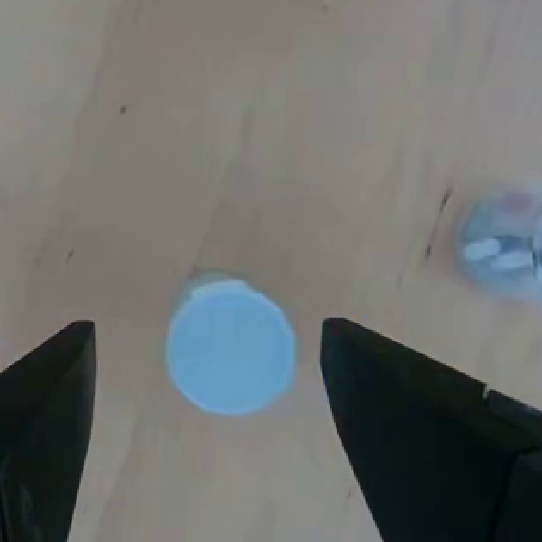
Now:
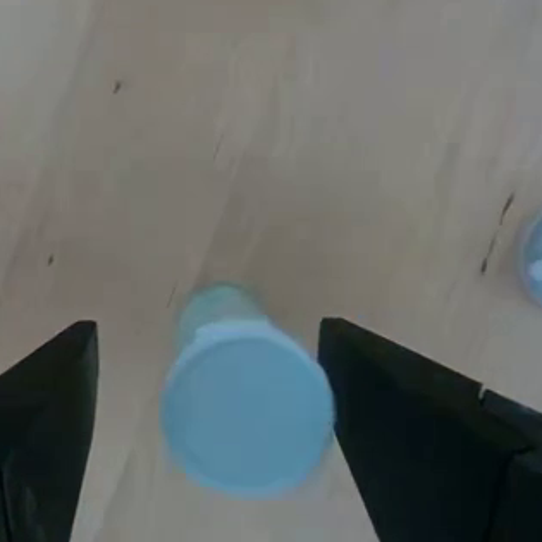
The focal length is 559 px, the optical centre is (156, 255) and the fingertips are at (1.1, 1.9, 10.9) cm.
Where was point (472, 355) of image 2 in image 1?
[420, 325]
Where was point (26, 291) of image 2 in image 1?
[47, 284]
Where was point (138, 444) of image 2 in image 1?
[142, 416]
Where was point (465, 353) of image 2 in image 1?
[415, 324]
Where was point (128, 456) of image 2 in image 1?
[133, 427]
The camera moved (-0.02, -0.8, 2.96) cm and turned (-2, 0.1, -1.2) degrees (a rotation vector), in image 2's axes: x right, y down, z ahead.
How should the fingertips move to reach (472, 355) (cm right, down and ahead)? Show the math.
Same point in image 1: (420, 325)
Lens distortion: small
Corrected for the turn = (420, 325) rotated by (2, -0.1, 1.2) degrees = (416, 311)
Shift in x = 416 - 472 = -56 px
Pixels from centre = 416 - 156 = 260 px
Depth = (focal length · move right - pixels from centre · move ahead) / shift = (559 · (-0.02) - 260 · 2.96) / (-56) = (-11.18 - 769.6) / (-56) = -780.78 / (-56) = 13.9 cm
Right of the camera = (x - centre x) · depth / focal length = (472 - 156) · 13.9 / 559 = 7.9 cm
Down from the camera = (y - centre y) · depth / focal length = (355 - 255) · 13.9 / 559 = 2.5 cm
Offset = (right, down, depth) - fingertips = (7.9, 2.5, 13.9) - (1.1, 1.9, 10.9) = (6.8, 0.6, 3.0) cm
If I closed now, would that point be between the fingertips? no
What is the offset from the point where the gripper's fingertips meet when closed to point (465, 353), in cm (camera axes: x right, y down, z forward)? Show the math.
Same point in image 1: (415, 324)
Lens distortion: small
Corrected for the turn = (415, 324) rotated by (2, -0.1, 1.2) degrees = (412, 310)
Shift in x = 412 - 465 = -53 px
Pixels from centre = 412 - 156 = 256 px
Depth = (focal length · move right - pixels from centre · move ahead) / shift = (559 · (-0.02) - 256 · 2.96) / (-53) = (-11.18 - 757.76) / (-53) = -768.94 / (-53) = 14.5 cm
Right of the camera = (x - centre x) · depth / focal length = (465 - 156) · 14.5 / 559 = 8.0 cm
Down from the camera = (y - centre y) · depth / focal length = (353 - 255) · 14.5 / 559 = 2.5 cm
Offset = (right, down, depth) - fingertips = (8.0, 2.5, 14.5) - (1.1, 1.9, 10.9) = (6.9, 0.6, 3.6) cm
If I closed now, would that point be between the fingertips? no
